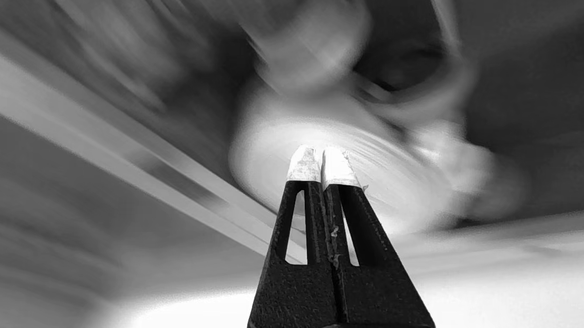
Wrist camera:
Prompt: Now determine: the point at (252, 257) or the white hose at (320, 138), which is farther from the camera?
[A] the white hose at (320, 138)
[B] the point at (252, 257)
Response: B

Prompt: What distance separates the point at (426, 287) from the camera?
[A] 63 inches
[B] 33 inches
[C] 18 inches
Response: C

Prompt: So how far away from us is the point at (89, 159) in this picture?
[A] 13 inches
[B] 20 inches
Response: A

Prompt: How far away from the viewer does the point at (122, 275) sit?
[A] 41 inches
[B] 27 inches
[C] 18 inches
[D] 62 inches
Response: B

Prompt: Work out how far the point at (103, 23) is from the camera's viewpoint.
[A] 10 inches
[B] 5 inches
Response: A

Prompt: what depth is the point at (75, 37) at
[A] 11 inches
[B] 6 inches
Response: A

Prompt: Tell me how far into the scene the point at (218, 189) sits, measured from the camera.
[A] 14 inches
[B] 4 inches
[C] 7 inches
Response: A

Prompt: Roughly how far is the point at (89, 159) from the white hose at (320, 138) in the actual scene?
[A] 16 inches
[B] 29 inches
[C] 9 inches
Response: C

